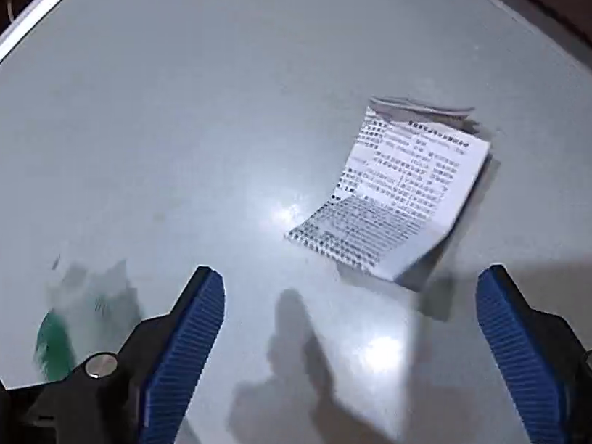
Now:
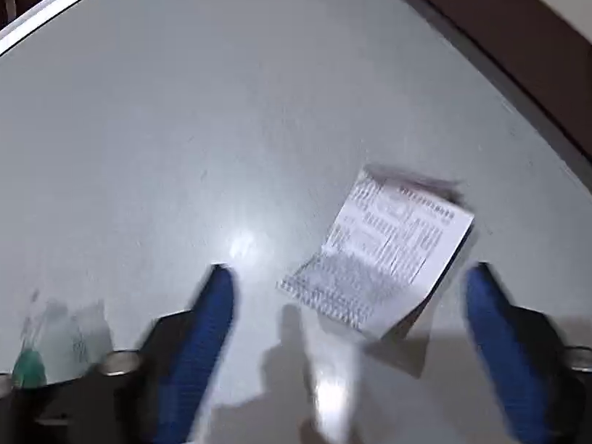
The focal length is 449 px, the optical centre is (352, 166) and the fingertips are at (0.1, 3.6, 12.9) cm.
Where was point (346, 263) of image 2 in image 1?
[359, 206]
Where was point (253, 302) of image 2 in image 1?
[266, 259]
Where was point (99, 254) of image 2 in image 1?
[116, 225]
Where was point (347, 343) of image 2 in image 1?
[365, 291]
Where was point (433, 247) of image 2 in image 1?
[450, 180]
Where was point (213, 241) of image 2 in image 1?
[225, 201]
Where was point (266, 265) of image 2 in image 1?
[275, 217]
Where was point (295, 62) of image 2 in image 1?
[289, 10]
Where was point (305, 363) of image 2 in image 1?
[309, 335]
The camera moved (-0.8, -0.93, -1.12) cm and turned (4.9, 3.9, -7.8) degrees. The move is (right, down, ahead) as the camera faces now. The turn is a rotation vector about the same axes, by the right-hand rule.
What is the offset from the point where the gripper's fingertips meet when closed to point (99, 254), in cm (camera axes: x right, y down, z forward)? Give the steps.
In image 1: (116, 225)
Lens distortion: too large to triangulate
Depth ≈ 17.6 cm
Right of the camera ≈ -11.4 cm
Down from the camera ≈ 3.9 cm
From the fingertips = (right, down, depth) - fingertips = (-11.4, 3.9, 17.6) - (0.1, 3.6, 12.9) = (-11.5, 0.3, 4.7) cm
Between the fingers? no
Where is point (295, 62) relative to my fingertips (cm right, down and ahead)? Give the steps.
In image 1: (289, 10)
Lens distortion: too large to triangulate
Depth ≈ 21.9 cm
Right of the camera ≈ -2.9 cm
Down from the camera ≈ -5.2 cm
From the fingertips = (right, down, depth) - fingertips = (-2.9, -5.2, 21.9) - (0.1, 3.6, 12.9) = (-3.0, -8.8, 9.0) cm
Between the fingers? no
